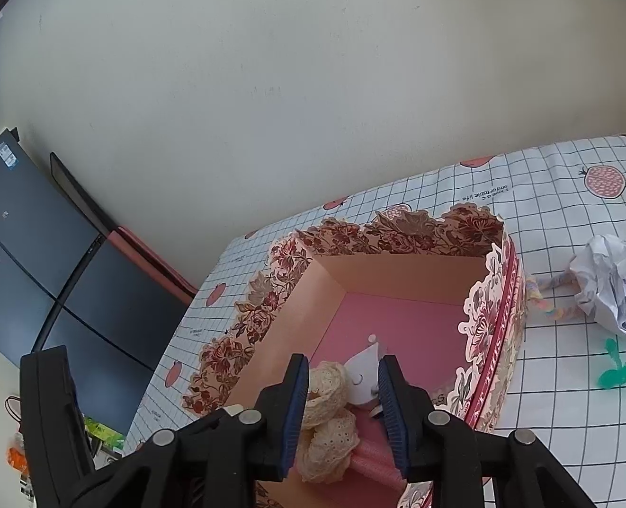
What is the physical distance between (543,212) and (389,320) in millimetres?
222

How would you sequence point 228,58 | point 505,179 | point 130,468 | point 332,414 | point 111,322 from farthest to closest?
point 111,322 → point 228,58 → point 505,179 → point 332,414 → point 130,468

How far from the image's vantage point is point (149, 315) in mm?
1273

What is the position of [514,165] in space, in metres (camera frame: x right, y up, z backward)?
(0.283, 0.135, -0.327)

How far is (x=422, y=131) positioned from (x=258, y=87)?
0.327m

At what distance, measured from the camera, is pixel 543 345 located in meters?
0.171

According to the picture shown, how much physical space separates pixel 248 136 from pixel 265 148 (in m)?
0.051

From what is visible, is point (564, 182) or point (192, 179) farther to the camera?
point (192, 179)

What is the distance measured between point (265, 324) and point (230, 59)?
0.514 meters

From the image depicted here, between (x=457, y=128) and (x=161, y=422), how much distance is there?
78.7 centimetres

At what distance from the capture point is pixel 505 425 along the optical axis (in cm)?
15.2

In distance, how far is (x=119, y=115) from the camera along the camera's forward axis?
2.247 ft

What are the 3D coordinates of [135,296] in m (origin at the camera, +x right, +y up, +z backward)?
(-0.890, -0.189, -1.240)

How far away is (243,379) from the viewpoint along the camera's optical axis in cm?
27.7

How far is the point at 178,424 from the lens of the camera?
41.8 cm

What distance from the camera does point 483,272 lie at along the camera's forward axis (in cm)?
19.9

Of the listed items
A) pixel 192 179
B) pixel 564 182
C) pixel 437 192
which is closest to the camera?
pixel 564 182

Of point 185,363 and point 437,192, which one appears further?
point 185,363

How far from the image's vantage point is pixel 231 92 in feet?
1.759

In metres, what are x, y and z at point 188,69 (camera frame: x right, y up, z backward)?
(-0.288, 0.422, -0.513)

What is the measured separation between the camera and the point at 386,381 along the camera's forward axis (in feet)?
0.307

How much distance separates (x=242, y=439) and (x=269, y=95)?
0.588m

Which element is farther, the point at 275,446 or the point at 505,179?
the point at 505,179
